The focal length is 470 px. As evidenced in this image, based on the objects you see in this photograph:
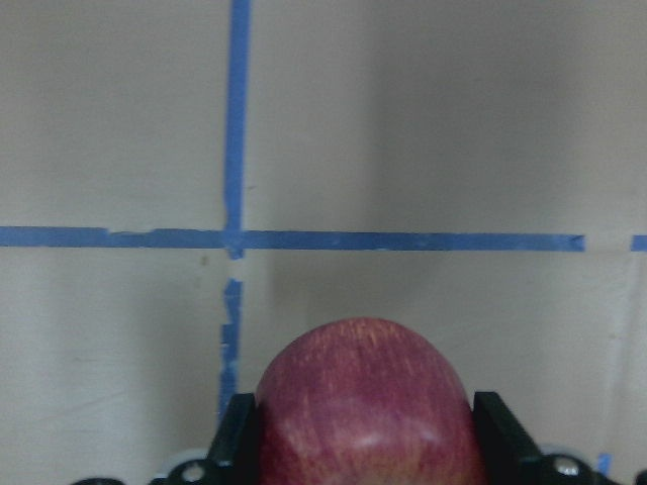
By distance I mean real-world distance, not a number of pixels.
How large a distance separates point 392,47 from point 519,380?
20.8 cm

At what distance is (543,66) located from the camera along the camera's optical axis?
0.261m

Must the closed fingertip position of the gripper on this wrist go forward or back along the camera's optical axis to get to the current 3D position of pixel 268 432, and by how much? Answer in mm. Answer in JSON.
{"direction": "back", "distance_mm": 19}

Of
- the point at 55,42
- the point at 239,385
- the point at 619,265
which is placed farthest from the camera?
the point at 619,265

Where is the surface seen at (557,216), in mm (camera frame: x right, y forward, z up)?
(136, 275, 16)

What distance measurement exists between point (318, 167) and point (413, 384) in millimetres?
142

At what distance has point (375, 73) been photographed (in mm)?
248

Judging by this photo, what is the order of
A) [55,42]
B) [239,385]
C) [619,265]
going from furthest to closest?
[619,265] > [239,385] > [55,42]

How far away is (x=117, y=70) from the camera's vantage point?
229 millimetres

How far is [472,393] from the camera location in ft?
0.926

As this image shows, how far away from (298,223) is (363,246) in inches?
1.50

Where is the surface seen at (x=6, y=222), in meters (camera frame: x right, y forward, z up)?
(-0.158, 0.231, 0.011)

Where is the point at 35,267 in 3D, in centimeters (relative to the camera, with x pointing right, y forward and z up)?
(-14.6, 23.6, -1.2)

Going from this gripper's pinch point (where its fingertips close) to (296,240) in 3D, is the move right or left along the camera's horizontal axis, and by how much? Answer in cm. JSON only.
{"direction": "left", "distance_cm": 2.8}

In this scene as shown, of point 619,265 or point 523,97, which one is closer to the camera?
point 523,97

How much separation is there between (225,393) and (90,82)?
6.90 inches

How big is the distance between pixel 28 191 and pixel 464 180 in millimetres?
227

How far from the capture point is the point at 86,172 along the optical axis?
0.234 meters

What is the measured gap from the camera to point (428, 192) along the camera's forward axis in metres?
0.261

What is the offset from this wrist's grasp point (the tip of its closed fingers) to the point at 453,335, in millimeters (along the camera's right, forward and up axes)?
(62, 115, 4)

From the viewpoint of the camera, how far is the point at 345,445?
0.428ft

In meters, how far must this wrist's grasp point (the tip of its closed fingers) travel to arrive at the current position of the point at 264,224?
0.122

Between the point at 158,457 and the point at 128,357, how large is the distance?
60 millimetres

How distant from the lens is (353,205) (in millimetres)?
256

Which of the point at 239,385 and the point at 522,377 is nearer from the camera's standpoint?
the point at 239,385

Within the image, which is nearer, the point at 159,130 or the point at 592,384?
the point at 159,130

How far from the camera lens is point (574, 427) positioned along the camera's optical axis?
0.297 m
